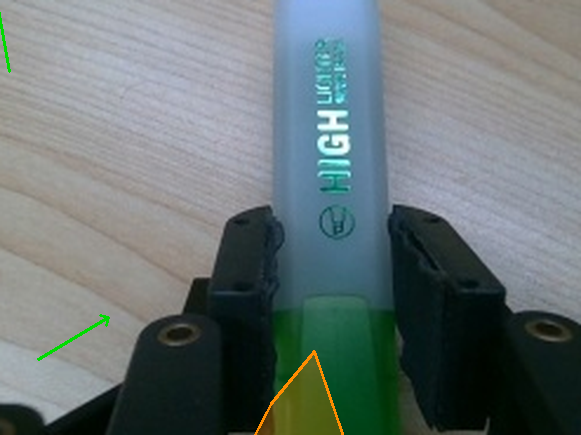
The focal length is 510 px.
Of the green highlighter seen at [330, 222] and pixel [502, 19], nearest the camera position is the green highlighter seen at [330, 222].
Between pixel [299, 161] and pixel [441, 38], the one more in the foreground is pixel [299, 161].
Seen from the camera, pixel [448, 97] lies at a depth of 0.134 metres.
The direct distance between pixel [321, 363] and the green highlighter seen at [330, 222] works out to 0.024 metres.
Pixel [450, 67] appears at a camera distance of 0.137 metres.
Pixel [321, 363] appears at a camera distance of 0.082 metres.
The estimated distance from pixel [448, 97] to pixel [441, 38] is 0.018 metres.
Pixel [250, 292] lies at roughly 0.071 metres from the camera.
